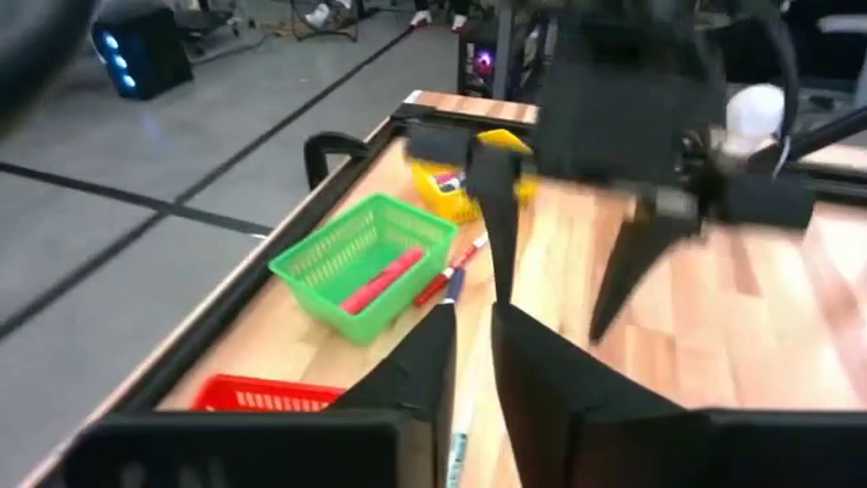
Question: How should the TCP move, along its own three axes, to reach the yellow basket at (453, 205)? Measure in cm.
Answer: 0.8cm right / 7.2cm down / 40.0cm forward

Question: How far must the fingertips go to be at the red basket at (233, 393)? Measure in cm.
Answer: 26.8cm

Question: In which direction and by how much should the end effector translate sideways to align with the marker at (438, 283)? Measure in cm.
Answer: 0.9cm left

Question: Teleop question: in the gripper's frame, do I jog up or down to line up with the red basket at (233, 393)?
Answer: down

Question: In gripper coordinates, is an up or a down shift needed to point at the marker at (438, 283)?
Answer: down

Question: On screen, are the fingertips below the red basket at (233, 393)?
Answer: no

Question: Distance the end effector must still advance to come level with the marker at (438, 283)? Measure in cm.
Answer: 31.3cm

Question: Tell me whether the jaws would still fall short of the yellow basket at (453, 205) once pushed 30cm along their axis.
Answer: yes

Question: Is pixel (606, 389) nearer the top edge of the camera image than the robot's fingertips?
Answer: no

